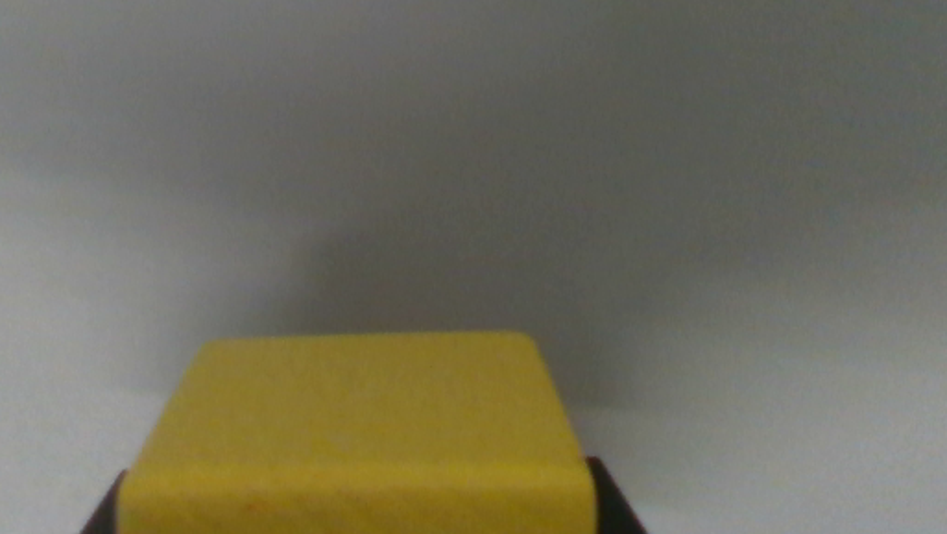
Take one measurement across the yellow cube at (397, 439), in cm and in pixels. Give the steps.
True span ≈ 4.1 cm
Opposite edges: (148, 439), (575, 439)
Apparent span = 575 − 148 = 427 px
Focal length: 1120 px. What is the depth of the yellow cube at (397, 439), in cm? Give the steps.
Depth = focal length × true span / apparent span = 1120 × 4.1 / 427 = 10.8 cm
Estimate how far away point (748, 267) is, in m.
0.156
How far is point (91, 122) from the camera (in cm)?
15.9
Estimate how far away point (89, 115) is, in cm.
15.8
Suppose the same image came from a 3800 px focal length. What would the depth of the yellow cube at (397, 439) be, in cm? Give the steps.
Depth = focal length × true span / apparent span = 3800 × 4.1 / 427 = 36.5 cm
